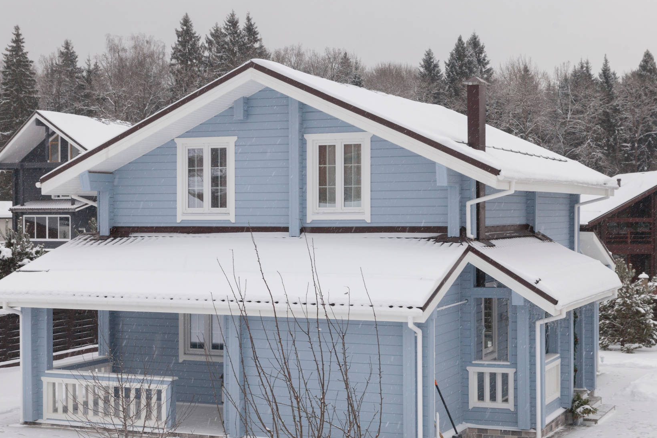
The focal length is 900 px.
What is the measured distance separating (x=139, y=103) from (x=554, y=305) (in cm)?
5258

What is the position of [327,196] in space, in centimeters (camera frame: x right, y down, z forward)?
(-1, -35, 1442)

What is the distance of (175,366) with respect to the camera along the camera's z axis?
1596 cm

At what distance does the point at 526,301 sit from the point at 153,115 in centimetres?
642

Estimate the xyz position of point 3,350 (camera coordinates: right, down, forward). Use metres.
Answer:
(-7.47, 3.01, 20.55)

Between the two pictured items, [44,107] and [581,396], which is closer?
[581,396]

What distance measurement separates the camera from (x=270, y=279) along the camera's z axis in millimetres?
12869

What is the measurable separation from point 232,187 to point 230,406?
3.85 m

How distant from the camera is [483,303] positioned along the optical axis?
50.0ft

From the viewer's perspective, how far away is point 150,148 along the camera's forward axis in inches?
610

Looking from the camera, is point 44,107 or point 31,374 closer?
point 31,374

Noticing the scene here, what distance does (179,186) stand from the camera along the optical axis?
50.3 feet

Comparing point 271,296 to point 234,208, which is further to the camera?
point 234,208

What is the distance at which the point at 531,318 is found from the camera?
13929 millimetres

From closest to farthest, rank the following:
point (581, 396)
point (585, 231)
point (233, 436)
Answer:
1. point (233, 436)
2. point (581, 396)
3. point (585, 231)

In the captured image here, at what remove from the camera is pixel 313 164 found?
14.3m

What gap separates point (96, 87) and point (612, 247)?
43.4 metres

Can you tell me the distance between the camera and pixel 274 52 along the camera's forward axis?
6775cm

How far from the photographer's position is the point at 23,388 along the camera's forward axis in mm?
14673

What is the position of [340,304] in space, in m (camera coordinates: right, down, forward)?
(0.16, 1.14, 11.93)

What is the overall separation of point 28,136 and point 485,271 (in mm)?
34597

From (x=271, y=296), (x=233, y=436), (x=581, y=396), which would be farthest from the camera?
(x=581, y=396)

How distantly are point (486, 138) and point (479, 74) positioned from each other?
174 ft
